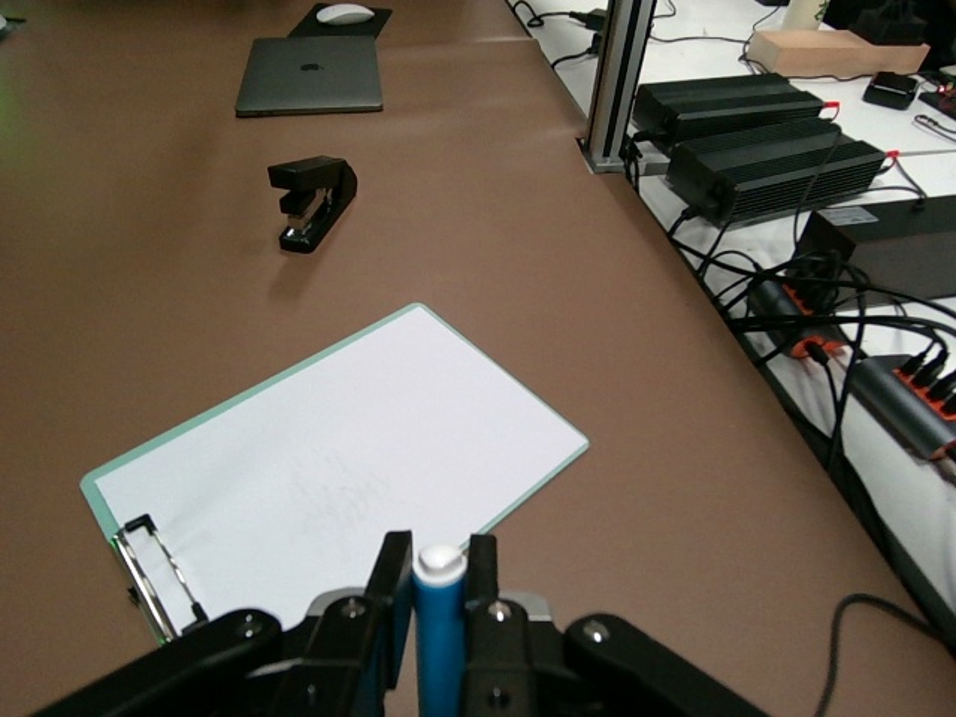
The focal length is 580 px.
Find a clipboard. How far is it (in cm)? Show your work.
Position in the image: (396, 429)
Endpoints: (135, 582), (518, 382)
Apparent size = sqrt((518 - 135)**2 + (582 - 382)**2) = 432 px
True size ~ 30.6 cm
Distance from the camera = focal length * true size / apparent size = 580 * 30.6 / 432 = 41.1 cm
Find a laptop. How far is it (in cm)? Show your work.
Position in the image: (326, 73)
Endpoints: (244, 77), (379, 73)
Apparent size = sqrt((379 - 244)**2 + (77 - 73)**2) = 135 px
True size ~ 20.9 cm
Distance from the camera = focal length * true size / apparent size = 580 * 20.9 / 135 = 89.8 cm
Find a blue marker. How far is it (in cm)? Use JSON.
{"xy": [439, 563], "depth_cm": 13.8}
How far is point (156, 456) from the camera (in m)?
0.426
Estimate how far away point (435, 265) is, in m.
0.606
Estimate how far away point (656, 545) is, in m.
0.398
